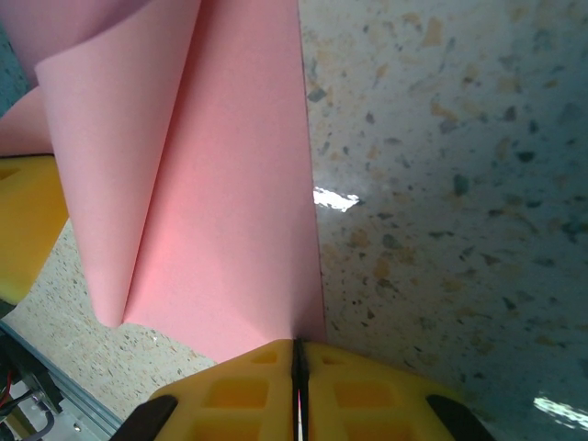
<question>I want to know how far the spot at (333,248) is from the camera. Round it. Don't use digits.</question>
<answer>seven centimetres</answer>
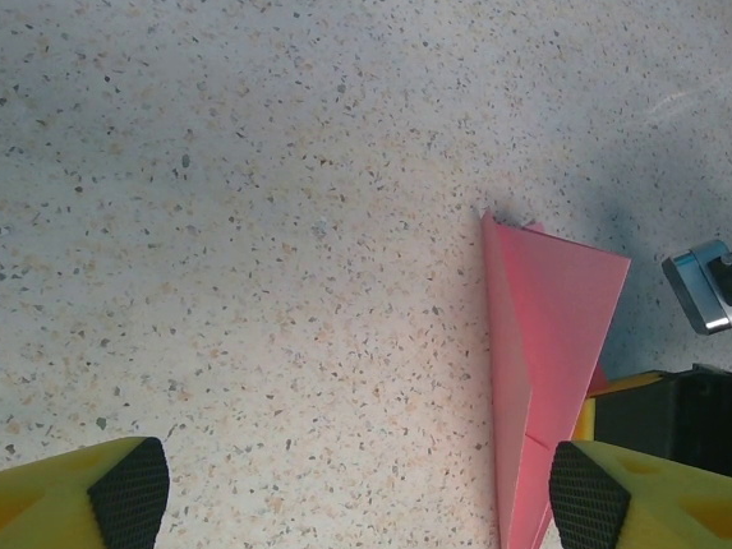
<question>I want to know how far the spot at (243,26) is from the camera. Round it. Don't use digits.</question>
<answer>twenty-two centimetres</answer>
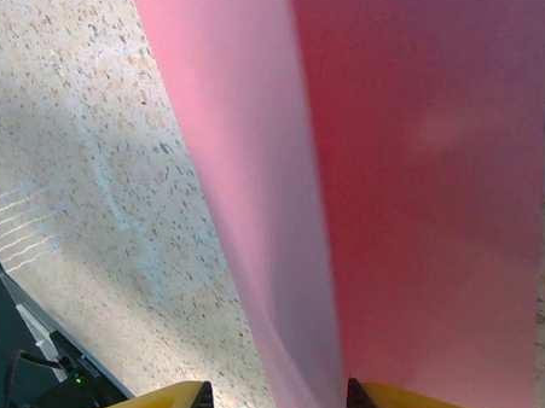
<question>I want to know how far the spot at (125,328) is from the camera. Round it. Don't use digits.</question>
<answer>thirty-two centimetres</answer>
